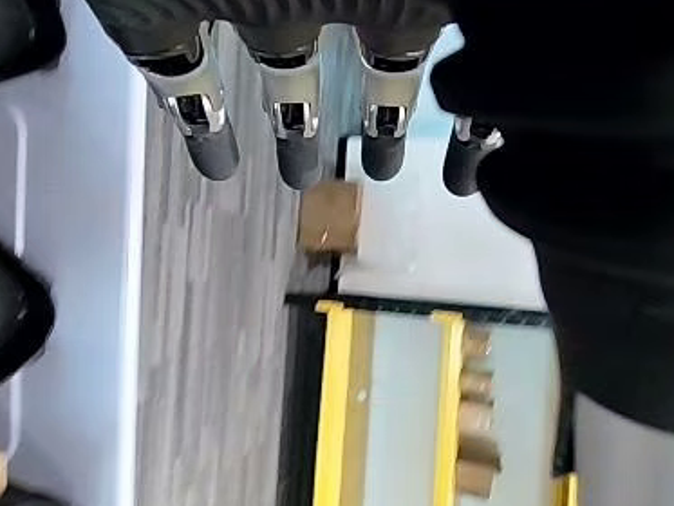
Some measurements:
Which is more close to camera, the spot at (584,459) or the spot at (206,47)? the spot at (584,459)
I'd like the distance from the camera to the spot at (566,326). 0.083 m
I'd like the distance from the camera to the spot at (141,35). 0.117 m
Can you measure the spot at (374,11) to the spot at (141,35)? 0.050 m
depth of the spot at (615,421) 0.082 m
The spot at (615,421) and the spot at (152,333): distance? 0.938 m
